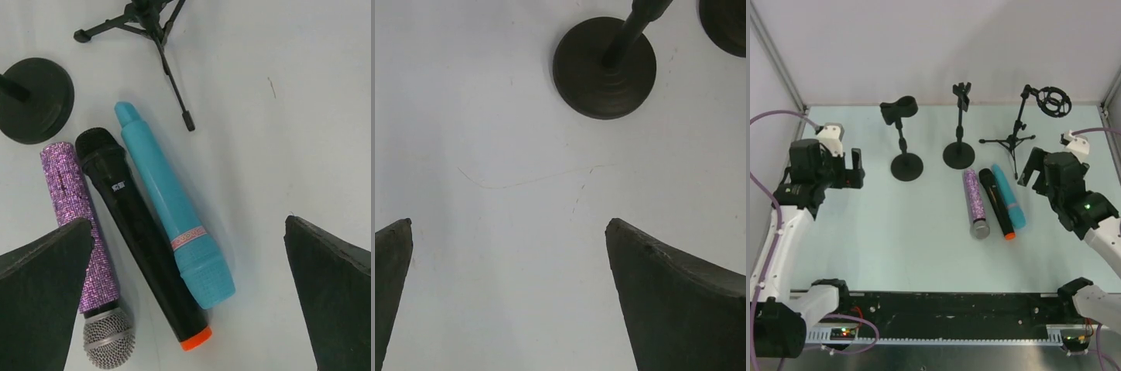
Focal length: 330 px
Question for the scene: gripper goes 100 mm ahead in its facing direction — is the round-base stand at (x=604, y=72) still beyond it? Reply YES or NO. Answer: YES
Relative to the gripper, is the round-base stand at (x=604, y=72) on the left? Reply YES or NO. Answer: NO
